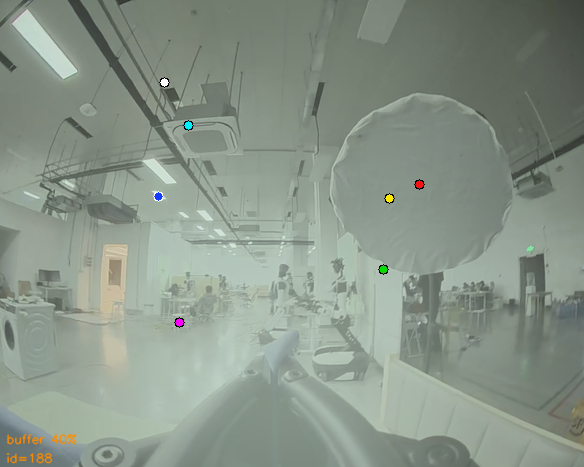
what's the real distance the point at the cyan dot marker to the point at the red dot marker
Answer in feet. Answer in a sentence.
The point at the red dot marker lies at a distance from the point at the cyan dot marker of about 9.9 ft.
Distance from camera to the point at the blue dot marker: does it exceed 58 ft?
nope
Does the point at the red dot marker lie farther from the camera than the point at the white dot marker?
nope
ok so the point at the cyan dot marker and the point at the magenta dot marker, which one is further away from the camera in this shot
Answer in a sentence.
Of the point at the cyan dot marker and the point at the magenta dot marker, the one sitting further away is the point at the magenta dot marker.
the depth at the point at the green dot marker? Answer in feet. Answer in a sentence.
The scene depth at the point at the green dot marker is 10.1 ft.
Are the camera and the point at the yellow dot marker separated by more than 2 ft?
yep
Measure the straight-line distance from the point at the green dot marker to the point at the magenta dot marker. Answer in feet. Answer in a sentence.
A string stretched from the point at the green dot marker to the point at the magenta dot marker would measure 15.6 ft.
